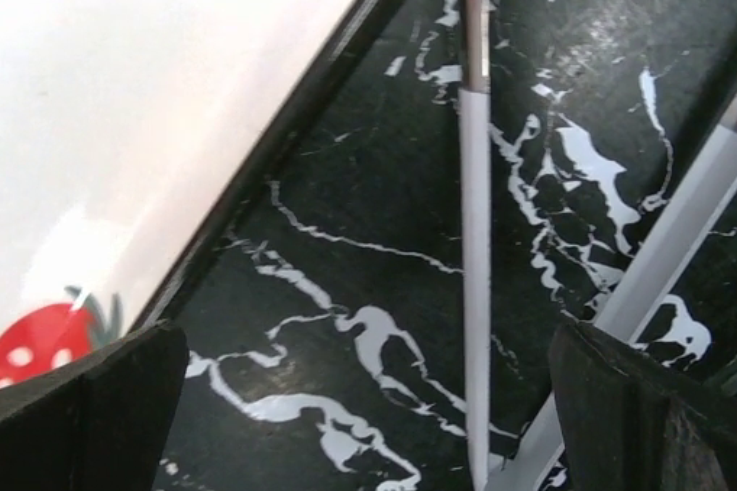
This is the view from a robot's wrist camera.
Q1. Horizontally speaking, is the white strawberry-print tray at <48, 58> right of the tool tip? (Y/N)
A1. N.

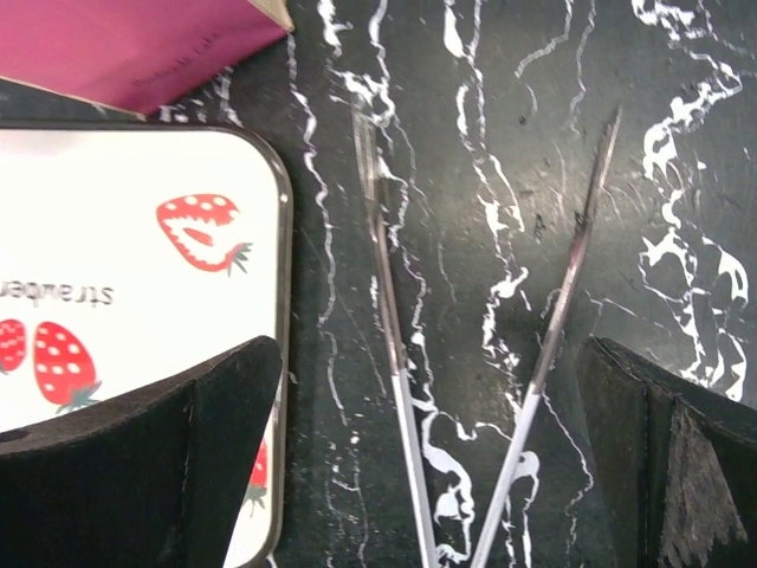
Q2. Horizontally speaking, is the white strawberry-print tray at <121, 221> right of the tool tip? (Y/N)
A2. N.

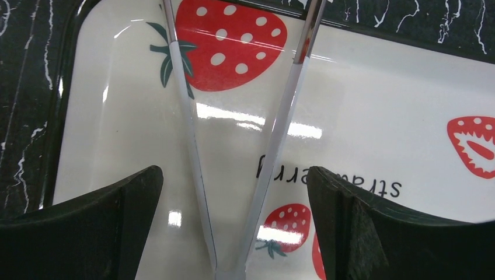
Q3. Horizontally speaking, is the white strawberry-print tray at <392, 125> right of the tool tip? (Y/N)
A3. Y.

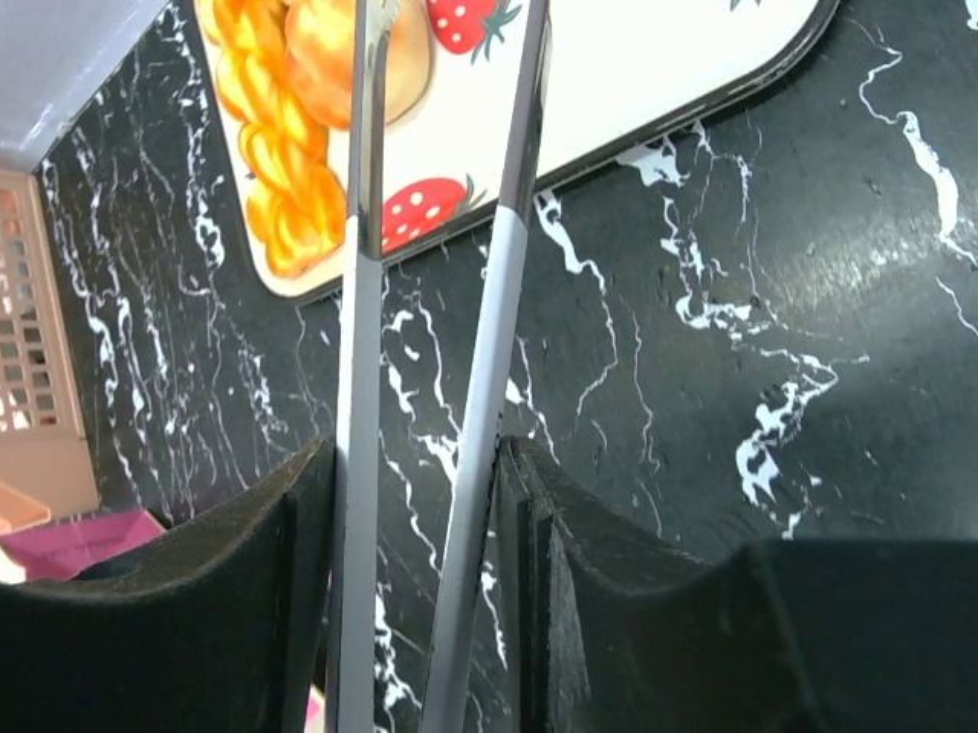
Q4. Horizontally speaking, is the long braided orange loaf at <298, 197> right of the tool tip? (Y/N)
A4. N.

